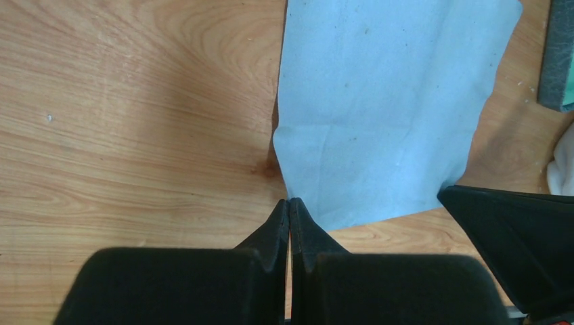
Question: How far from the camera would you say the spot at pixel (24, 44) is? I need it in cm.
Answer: approx. 10.1 centimeters

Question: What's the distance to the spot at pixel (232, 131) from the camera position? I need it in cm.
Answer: approx. 14.0 centimeters

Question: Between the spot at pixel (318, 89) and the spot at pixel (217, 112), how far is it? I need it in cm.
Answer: approx. 5.0 centimeters

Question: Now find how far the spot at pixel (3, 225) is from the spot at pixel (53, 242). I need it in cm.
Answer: approx. 1.9 centimeters

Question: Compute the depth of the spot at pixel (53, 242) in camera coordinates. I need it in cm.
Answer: approx. 13.4 centimeters

